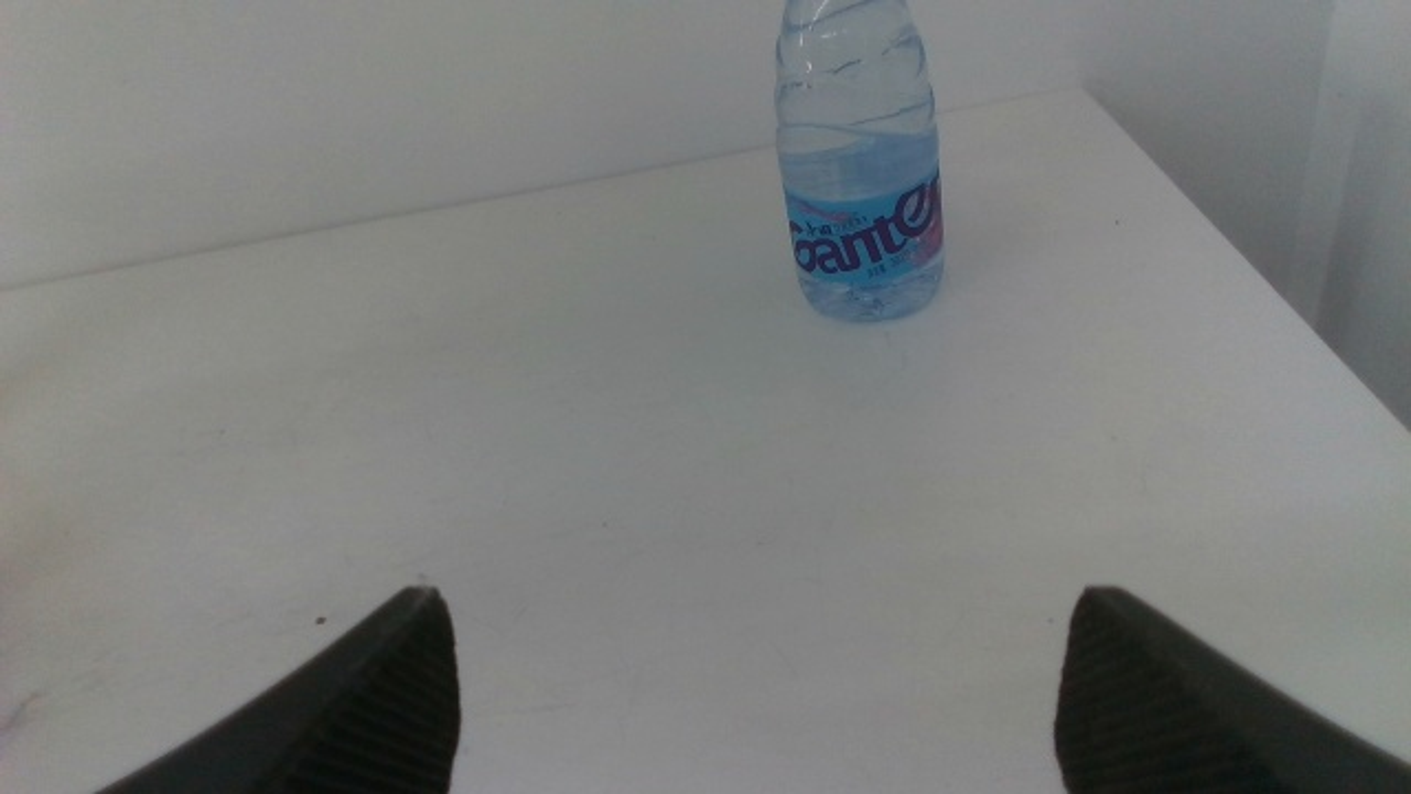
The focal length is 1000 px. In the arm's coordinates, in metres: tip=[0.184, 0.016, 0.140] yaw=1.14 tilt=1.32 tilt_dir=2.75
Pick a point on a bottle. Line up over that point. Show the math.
Bottle: pixel (854, 102)
Where the gripper would land: below the image
Offset right in the image ≈ 0.042 m
Offset up in the image ≈ 0.291 m
Image right, in the arm's axes = (cos(yaw), sin(yaw)) = (cos(1.14), sin(1.14)) = (0.418, 0.909)
Image up, in the arm's axes = (-sin(yaw), cos(yaw)) = (-0.909, 0.418)
Move = offset right · image right + offset up · image up = 0.042 · (0.418, 0.909) + 0.291 · (-0.909, 0.418) = (-0.247, 0.160) m
Goal = tip + move = (0.184, 0.016) + (-0.247, 0.160) = (-0.063, 0.176) m
Distance to move = √((-0.247)² + 0.160²) = 0.294 m
Lined up to begin with (within 0.02 m)? 0.294 ≥ 0.02, so no
